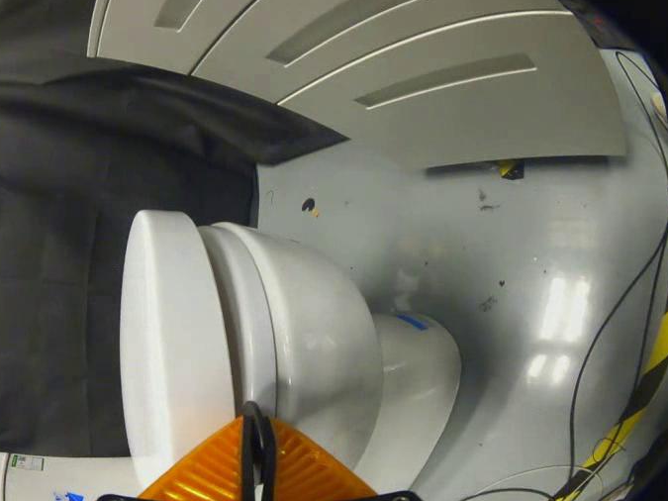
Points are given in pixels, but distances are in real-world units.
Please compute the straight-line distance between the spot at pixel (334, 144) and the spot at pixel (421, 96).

Roughly 54.0 cm.

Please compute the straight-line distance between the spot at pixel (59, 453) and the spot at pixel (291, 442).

Roughly 122.3 cm.

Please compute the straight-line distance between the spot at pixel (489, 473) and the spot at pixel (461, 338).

Roughly 24.0 cm.

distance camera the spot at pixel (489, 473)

The camera is 31.0 cm from the spot at pixel (489, 473).

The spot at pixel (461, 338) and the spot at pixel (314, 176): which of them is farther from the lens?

The spot at pixel (314, 176) is farther.

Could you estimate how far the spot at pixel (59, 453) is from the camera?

It's about 57.8 cm away.

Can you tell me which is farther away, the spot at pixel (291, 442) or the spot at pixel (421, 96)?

The spot at pixel (421, 96), it's more distant.

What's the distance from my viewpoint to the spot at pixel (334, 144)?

Its depth is about 79.7 cm.

